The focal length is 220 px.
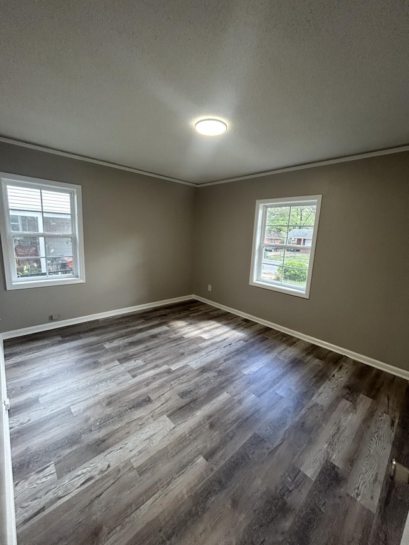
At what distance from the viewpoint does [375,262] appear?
2639 mm

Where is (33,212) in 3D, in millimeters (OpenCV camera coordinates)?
(-2357, -828, 3018)

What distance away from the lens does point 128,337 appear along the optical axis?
3158mm

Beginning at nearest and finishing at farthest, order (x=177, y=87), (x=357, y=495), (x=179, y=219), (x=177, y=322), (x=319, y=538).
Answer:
(x=319, y=538) → (x=357, y=495) → (x=177, y=87) → (x=177, y=322) → (x=179, y=219)

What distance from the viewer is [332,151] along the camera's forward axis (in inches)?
104

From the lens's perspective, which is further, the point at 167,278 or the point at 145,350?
the point at 167,278

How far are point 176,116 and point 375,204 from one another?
2.45 m

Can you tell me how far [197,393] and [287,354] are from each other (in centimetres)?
138

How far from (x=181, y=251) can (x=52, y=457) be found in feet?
12.4

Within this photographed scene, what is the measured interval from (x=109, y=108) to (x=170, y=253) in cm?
290

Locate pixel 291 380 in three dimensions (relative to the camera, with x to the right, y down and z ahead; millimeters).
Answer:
(943, 1167, 2365)

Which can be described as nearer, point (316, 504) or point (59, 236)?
point (316, 504)

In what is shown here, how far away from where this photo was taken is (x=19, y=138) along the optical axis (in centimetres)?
268

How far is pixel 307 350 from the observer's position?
3008 mm

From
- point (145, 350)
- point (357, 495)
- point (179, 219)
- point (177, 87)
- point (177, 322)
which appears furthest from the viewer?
point (179, 219)

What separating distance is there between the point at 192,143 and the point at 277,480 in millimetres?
3144

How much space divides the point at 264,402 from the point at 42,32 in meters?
3.03

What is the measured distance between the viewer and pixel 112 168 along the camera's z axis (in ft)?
11.7

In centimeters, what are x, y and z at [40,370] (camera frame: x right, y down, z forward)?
(-176, 105, 235)

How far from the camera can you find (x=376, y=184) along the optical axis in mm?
2584

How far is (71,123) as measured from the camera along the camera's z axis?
7.27 ft

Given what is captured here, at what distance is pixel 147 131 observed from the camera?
2.32 m

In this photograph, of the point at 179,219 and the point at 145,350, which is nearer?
the point at 145,350
